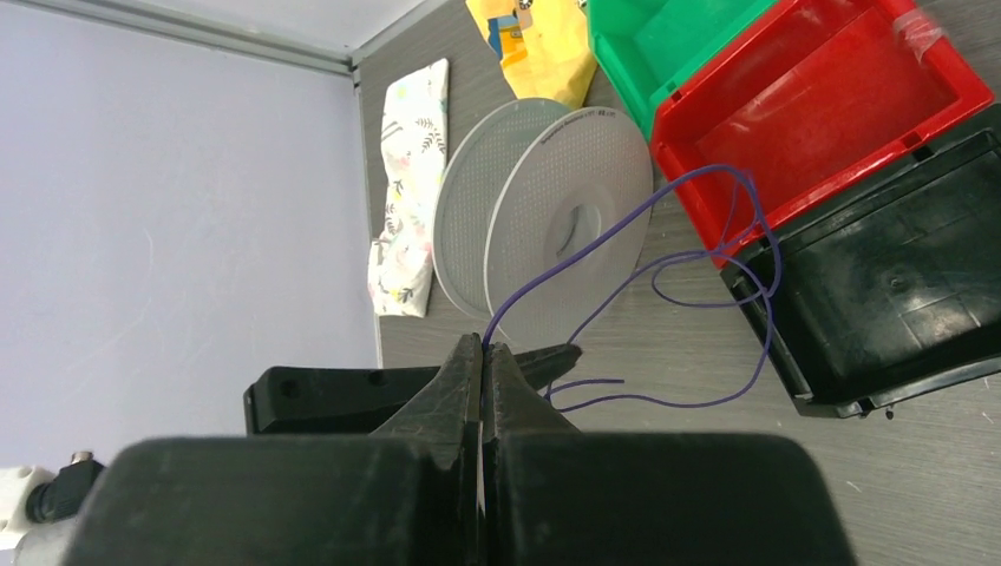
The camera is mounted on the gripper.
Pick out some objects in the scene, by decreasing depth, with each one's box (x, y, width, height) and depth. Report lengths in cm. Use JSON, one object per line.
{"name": "yellow bag", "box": [466, 0, 130, 110], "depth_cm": 52.9}
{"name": "green plastic bin", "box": [588, 0, 190, 140], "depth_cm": 45.7}
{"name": "red plastic bin", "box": [650, 0, 344, 249], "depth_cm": 36.6}
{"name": "white plastic spool", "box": [433, 100, 221, 247], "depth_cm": 34.9}
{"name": "black plastic bin", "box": [770, 105, 231, 312], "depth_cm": 34.5}

